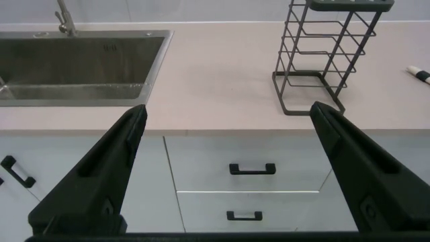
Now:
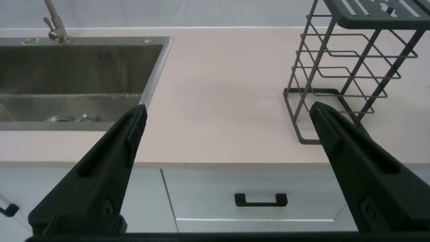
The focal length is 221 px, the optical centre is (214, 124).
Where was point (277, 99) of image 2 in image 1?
[267, 81]
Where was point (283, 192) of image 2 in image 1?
[272, 162]
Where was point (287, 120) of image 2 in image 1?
[275, 97]
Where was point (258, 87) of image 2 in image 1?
[250, 71]
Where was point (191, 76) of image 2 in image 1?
[190, 63]
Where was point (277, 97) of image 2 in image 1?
[267, 80]
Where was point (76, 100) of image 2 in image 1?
[82, 89]
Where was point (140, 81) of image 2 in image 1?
[142, 71]
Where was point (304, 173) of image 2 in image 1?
[288, 141]
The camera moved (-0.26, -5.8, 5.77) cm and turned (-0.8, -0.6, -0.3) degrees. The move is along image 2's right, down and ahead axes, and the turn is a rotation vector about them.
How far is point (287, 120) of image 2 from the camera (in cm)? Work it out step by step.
Match in image 1: (275, 97)
Lens distortion: small
Without the rotation = (275, 97) rotated by (0.8, 0.6, 0.3) degrees = (278, 94)
Disparity in y = 94 - 120 = -26 px
Pixels from centre = 94 - 124 = -30 px
Depth = (focal length × move down - pixels from centre × move ahead) / disparity = (221 × (-5.8) - (-30) × 5.77) / (-26) = (-1281.8 - (-173.1)) / (-26) = -1108.7 / (-26) = 42.6 cm
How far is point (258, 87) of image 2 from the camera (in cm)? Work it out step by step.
Match in image 1: (250, 71)
Lens distortion: small
Without the rotation = (250, 71) rotated by (0.8, 0.6, 0.3) degrees = (253, 68)
Disparity in y = 68 - 87 = -19 px
Pixels from centre = 68 - 124 = -56 px
Depth = (focal length × move down - pixels from centre × move ahead) / disparity = (221 × (-5.8) - (-56) × 5.77) / (-19) = (-1281.8 - (-323.12)) / (-19) = -958.68 / (-19) = 50.5 cm
